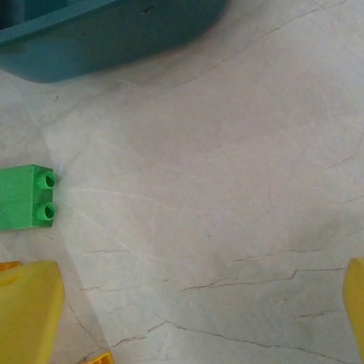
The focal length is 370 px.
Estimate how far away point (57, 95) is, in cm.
21.2
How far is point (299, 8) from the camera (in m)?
0.179
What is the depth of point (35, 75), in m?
0.190
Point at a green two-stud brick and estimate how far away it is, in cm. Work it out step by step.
Position in the image: (13, 198)
Edges: (12, 167), (15, 229)
Apparent size = sqrt((15 - 12)**2 + (229 - 167)**2) = 62 px
Real size ~ 3.2 cm
Depth = focal length * real size / apparent size = 370 * 3.2 / 62 = 19.1 cm
